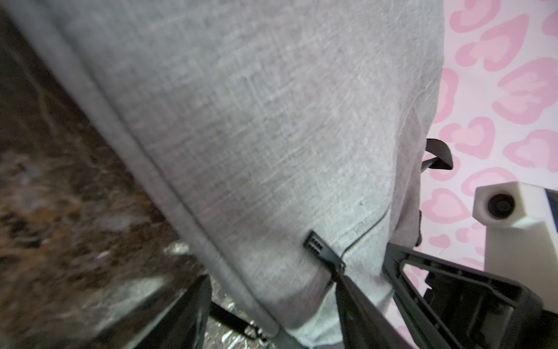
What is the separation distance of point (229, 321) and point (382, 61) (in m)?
0.17

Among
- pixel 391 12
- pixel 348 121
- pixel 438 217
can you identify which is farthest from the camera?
pixel 438 217

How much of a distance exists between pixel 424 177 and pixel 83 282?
52.4 cm

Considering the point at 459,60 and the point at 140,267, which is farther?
the point at 459,60

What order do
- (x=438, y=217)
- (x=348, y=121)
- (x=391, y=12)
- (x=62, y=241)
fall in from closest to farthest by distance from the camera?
(x=62, y=241)
(x=348, y=121)
(x=391, y=12)
(x=438, y=217)

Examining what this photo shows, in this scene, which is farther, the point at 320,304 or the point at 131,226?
the point at 320,304

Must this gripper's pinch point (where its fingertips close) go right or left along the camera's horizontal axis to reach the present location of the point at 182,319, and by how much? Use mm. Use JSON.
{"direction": "left", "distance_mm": 32}

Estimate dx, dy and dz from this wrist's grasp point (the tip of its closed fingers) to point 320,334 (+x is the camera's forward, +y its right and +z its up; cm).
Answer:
(0.5, 2.4, -2.7)

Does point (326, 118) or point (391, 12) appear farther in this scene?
point (391, 12)

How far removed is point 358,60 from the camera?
90 mm

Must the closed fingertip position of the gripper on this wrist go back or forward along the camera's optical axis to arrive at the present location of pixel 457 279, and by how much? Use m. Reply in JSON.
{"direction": "forward", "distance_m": 0.035}

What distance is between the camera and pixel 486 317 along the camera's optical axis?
0.395 ft

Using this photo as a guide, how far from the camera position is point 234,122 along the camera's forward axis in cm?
6.0

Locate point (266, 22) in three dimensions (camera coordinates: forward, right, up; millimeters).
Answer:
(60, -2, 44)

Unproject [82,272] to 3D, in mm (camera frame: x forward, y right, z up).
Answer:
(62, -60, -29)

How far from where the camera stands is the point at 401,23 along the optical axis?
120mm

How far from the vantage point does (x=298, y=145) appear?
0.07 m

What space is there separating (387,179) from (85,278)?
141mm

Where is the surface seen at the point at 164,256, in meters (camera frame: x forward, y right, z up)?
(0.080, -0.045, -0.032)

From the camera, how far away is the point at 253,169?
68mm

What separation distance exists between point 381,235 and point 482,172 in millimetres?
402

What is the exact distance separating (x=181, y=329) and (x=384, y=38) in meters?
0.16

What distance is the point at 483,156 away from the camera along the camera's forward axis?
0.35 meters

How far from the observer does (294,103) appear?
0.226ft

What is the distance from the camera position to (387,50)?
111mm

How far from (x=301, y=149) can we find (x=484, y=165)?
470 mm

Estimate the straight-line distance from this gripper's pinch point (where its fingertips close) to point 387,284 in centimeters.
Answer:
9.2
